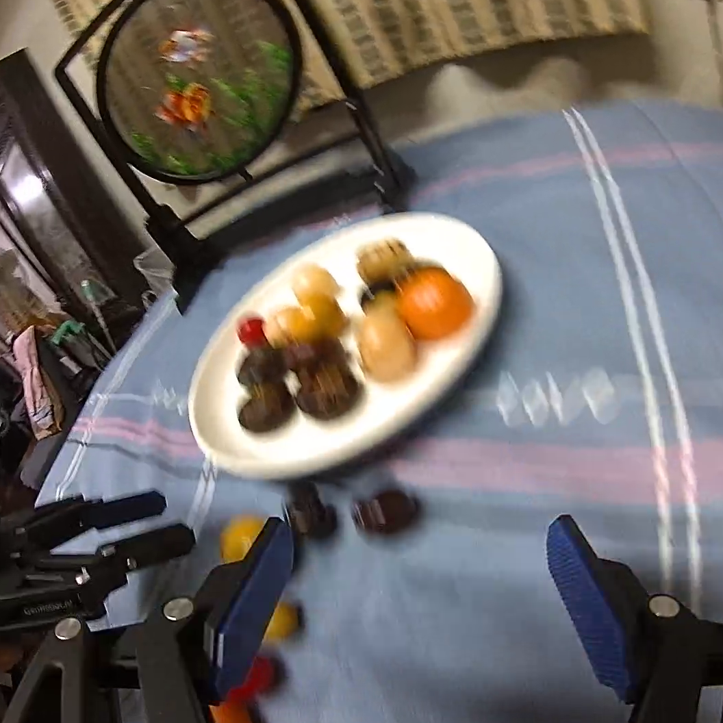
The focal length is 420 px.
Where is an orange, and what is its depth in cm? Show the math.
Location: (433, 301)
Edges: (404, 320), (462, 284)
Size in the image = sqrt((462 - 404)^2 + (320 - 284)^2) = 68 px
Physical size ≈ 4.3 cm
Distance from the camera = focal length * physical size / size in the image = 420 * 4.3 / 68 = 26.6 cm
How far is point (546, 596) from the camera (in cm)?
16.2
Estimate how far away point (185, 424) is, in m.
0.349
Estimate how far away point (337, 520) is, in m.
0.230
